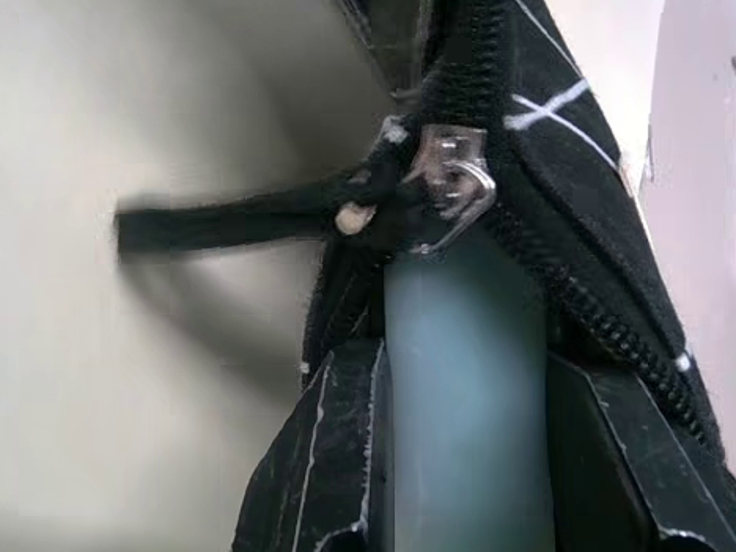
Can you tell how far the zipper slider at x=452, y=181 is from the camera?
a. 73 mm
b. 267 mm
c. 174 mm
d. 113 mm
Answer: a
depth from camera for the highlighter at x=467, y=445
a. 45 mm
b. 82 mm
Answer: b
Point x=483, y=516 from the highlighter at x=467, y=445, distance, in millimeters?
Answer: 9 mm
Between the zipper slider at x=452, y=181 and point x=205, y=27, what's the distance?
a. 44 mm
b. 93 mm
c. 198 mm
Answer: b
Which is the closer of the two, point x=205, y=27 or point x=483, y=516?
a. point x=483, y=516
b. point x=205, y=27
Answer: a
Let me know the depth of point x=510, y=471.
a. 10 mm
b. 19 mm
c. 81 mm
d. 40 mm
Answer: c
